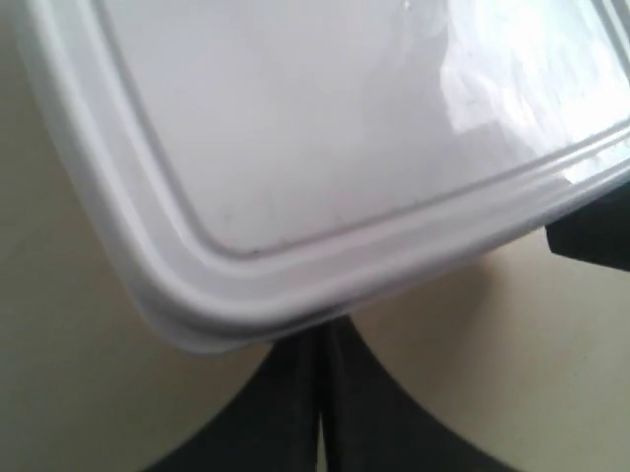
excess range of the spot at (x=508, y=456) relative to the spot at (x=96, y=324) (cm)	4.3
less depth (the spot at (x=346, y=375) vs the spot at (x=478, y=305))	spot at (x=346, y=375)
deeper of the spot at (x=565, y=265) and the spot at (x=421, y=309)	spot at (x=565, y=265)
